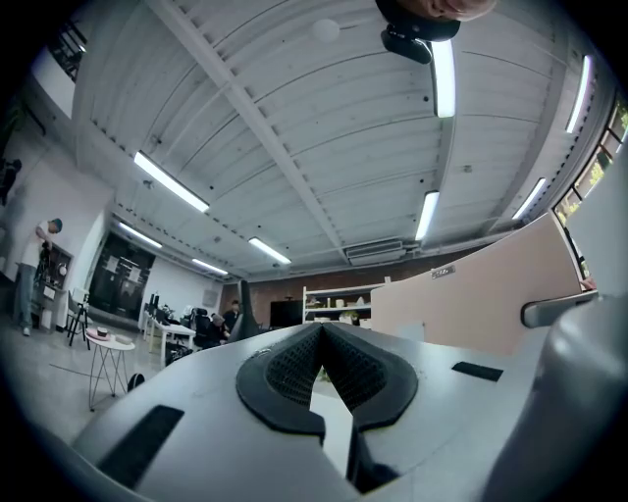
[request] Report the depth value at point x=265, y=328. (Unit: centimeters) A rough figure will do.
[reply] In camera coordinates, point x=265, y=328 has a depth of 407 centimeters.
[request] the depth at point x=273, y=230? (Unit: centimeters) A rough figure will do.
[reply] From where the picture was taken, point x=273, y=230 is about 307 centimeters away.
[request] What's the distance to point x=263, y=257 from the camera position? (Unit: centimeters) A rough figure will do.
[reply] Point x=263, y=257 has a depth from the camera of 422 centimeters.
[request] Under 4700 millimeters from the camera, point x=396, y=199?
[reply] yes
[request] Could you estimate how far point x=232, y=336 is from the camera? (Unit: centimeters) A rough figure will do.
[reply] Measured from the camera, point x=232, y=336 is 34 centimeters away.
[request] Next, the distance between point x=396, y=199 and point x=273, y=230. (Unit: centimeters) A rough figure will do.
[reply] The distance separating point x=396, y=199 and point x=273, y=230 is roughly 246 centimeters.
